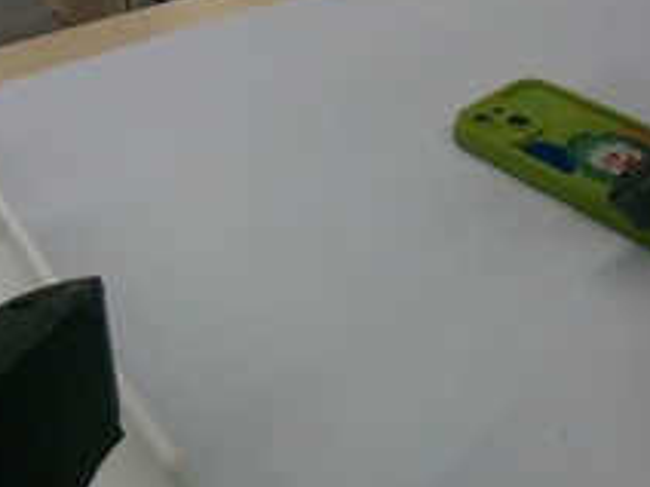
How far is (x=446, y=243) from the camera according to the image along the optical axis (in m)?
0.289

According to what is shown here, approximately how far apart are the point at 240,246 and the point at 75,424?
0.208 meters

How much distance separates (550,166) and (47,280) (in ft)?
0.811

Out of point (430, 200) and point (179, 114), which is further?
point (179, 114)

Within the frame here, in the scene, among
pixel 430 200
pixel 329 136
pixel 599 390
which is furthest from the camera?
pixel 329 136

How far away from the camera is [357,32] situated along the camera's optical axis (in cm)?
45.6

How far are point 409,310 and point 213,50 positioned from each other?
0.254 metres

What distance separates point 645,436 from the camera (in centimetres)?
21.3

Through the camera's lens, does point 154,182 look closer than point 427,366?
No

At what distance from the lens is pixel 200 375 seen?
0.238m

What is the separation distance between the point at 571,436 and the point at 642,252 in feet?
0.355

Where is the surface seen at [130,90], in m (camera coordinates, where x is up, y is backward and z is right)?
(0.089, -0.395, -0.112)

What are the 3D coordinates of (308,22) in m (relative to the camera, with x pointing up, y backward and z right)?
(0.154, -0.468, -0.011)

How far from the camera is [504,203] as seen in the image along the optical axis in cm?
31.1

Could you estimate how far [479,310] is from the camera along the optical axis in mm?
259

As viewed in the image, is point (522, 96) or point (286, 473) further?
point (522, 96)

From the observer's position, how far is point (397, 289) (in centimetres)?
26.9

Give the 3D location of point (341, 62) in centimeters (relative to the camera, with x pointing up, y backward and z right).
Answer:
(11.5, -42.3, 1.2)

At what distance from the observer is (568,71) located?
0.411 metres

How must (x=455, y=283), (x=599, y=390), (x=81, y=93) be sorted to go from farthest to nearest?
1. (x=81, y=93)
2. (x=455, y=283)
3. (x=599, y=390)

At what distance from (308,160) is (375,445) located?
0.549ft

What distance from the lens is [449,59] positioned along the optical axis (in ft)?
1.393

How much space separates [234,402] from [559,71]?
11.99 inches
